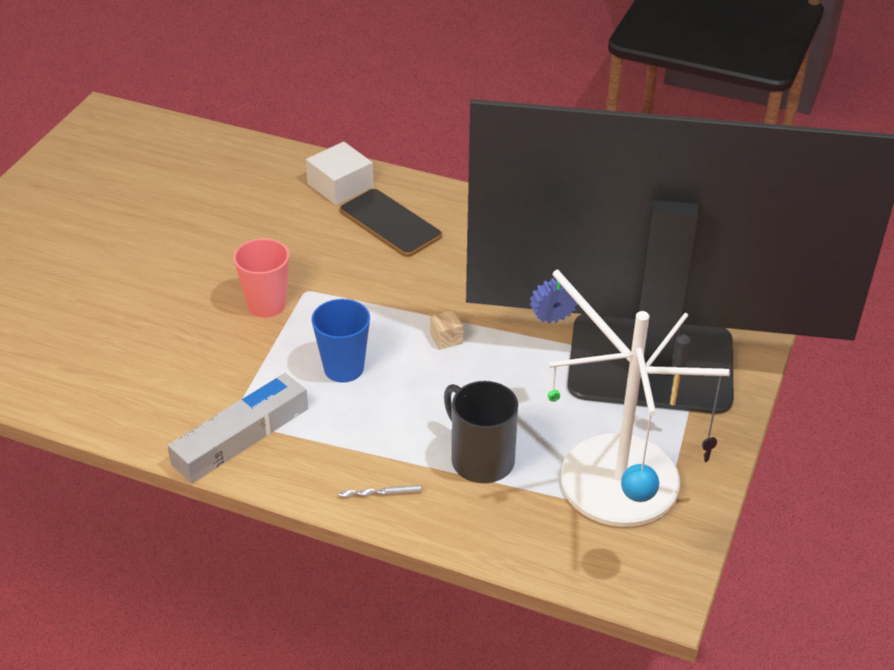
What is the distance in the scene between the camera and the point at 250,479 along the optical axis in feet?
5.593

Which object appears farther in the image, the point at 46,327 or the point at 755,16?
the point at 755,16

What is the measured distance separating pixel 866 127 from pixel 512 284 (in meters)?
2.301

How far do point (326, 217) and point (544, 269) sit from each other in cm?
46.0

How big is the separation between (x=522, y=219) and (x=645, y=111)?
210.9 centimetres

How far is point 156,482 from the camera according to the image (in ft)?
5.657

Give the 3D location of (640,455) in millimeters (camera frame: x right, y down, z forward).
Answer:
(243, 152, 1719)

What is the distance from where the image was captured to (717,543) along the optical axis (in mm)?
1635

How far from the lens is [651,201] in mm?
1675

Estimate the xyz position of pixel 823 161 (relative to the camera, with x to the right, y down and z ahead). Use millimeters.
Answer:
(442, -204, 1602)

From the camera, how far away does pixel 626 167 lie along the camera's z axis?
1.646 meters

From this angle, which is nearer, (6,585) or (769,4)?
(6,585)

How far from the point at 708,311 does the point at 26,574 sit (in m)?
1.511

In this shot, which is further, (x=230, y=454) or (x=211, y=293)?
(x=211, y=293)

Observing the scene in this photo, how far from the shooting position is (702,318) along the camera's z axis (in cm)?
179.1

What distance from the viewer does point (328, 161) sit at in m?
2.123

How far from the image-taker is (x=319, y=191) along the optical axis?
213.9 cm

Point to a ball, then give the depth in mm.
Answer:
(640,483), 1497 mm
